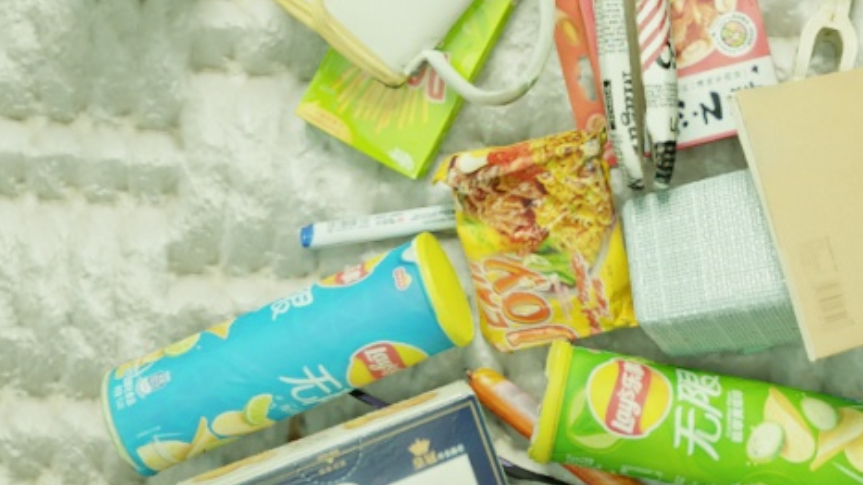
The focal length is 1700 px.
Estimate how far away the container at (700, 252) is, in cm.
97.4
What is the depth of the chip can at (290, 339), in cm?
100.7
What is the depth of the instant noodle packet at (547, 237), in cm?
100.2
